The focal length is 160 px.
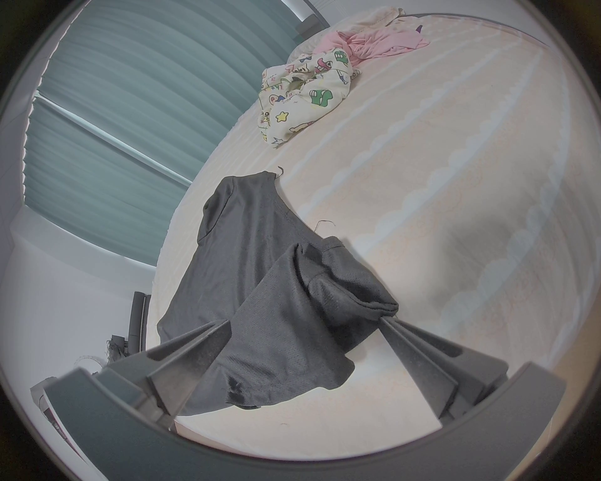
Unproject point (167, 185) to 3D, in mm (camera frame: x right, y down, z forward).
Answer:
(-1362, -562, 1327)

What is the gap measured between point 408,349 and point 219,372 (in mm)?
209

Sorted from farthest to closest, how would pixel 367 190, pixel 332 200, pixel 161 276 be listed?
1. pixel 161 276
2. pixel 332 200
3. pixel 367 190

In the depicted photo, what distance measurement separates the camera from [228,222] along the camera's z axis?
29.5cm

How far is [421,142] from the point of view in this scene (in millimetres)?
117

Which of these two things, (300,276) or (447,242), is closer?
(447,242)

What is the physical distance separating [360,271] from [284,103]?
31.1cm

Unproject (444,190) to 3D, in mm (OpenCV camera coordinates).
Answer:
(109, -37, 94)

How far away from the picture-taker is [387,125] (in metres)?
0.148

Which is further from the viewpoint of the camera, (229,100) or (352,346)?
(229,100)

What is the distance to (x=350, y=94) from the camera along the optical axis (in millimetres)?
217

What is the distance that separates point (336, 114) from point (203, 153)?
1.563m

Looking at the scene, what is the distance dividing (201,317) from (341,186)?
0.966 ft

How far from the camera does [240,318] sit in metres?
0.149

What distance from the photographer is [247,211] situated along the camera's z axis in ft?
0.812

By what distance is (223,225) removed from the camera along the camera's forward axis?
1.010ft

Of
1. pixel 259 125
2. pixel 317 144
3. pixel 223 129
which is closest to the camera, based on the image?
pixel 317 144

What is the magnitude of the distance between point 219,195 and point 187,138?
4.553 ft

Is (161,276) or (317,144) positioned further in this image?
(161,276)

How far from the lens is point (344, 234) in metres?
0.139

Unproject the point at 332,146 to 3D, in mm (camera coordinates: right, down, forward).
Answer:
(43, -122, 191)

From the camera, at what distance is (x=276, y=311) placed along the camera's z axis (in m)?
0.126

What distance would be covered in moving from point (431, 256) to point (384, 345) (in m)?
0.065
